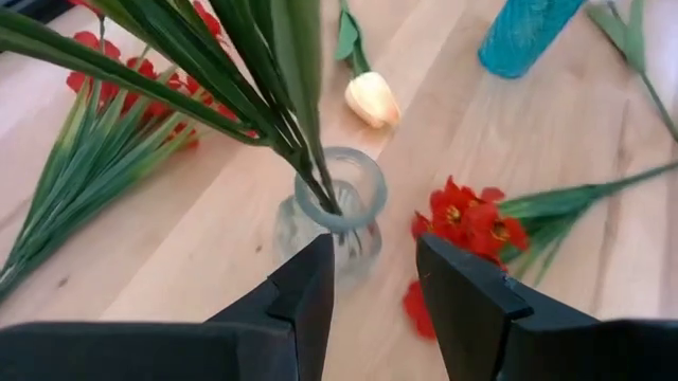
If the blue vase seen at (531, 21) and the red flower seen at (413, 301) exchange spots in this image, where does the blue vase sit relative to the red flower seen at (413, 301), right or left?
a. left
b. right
a.
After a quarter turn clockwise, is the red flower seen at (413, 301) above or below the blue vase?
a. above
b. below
a.
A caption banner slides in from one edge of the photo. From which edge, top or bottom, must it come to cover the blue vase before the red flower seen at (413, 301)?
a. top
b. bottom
a.
